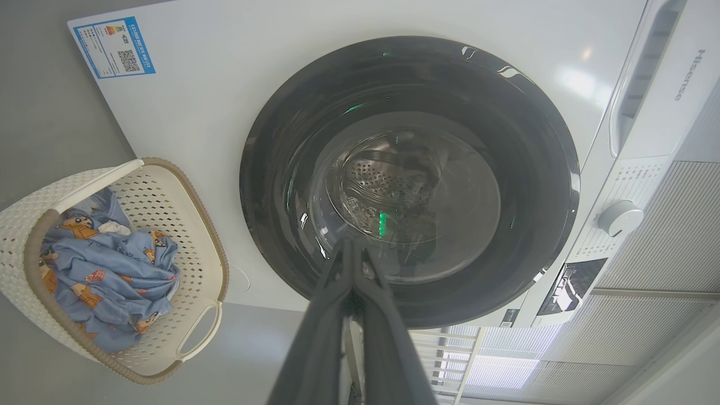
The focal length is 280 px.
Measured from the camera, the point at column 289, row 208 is 422 millimetres away.
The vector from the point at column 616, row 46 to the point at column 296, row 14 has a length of 339 millimetres.
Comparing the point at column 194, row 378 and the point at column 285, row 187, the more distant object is the point at column 194, row 378.
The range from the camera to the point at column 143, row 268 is 401 millimetres.
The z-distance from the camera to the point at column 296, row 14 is 304 millimetres.
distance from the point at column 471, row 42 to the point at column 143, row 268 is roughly 523 millimetres
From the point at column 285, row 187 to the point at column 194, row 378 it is 545 millimetres.
